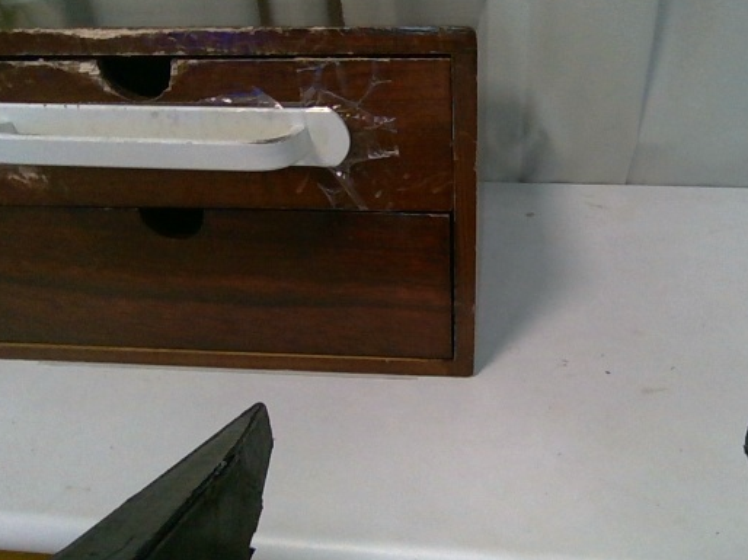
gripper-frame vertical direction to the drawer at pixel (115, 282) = down
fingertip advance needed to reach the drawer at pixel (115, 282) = 24 cm
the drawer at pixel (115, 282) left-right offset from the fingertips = left 22 cm
